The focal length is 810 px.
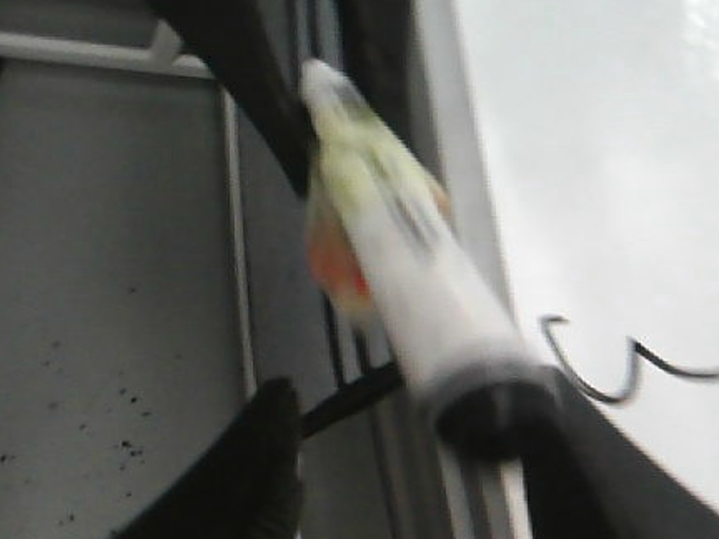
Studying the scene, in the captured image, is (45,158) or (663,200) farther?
(45,158)

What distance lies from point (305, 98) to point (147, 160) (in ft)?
3.622

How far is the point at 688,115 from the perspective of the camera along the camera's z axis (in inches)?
12.11

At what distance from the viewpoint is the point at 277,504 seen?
0.309ft

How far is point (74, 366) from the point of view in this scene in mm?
1075

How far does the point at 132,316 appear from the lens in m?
1.124

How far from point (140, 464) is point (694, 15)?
0.919m

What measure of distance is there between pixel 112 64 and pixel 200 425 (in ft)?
1.735

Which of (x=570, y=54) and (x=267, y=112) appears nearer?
(x=267, y=112)

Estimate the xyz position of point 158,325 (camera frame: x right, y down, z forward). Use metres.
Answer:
(-0.269, 0.074, 1.133)

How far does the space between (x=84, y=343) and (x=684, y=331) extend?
0.926 metres

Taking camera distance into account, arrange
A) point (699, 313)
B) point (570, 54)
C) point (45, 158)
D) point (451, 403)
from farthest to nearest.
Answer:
point (45, 158), point (570, 54), point (699, 313), point (451, 403)

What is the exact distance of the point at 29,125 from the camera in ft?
3.800

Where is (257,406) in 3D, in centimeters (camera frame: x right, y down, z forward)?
(-1.3, 1.7, 10.5)

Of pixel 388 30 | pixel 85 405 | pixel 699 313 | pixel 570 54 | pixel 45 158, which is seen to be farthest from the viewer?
pixel 45 158

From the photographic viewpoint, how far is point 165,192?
1.200m

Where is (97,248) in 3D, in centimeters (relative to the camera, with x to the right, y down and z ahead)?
(-35.3, -3.0, 113.7)

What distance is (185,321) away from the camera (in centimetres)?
114.8

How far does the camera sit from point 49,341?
42.29 inches

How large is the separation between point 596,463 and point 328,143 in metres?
0.075

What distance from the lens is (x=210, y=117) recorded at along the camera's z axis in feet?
4.178

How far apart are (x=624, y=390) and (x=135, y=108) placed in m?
1.058

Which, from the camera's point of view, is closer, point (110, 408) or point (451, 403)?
point (451, 403)
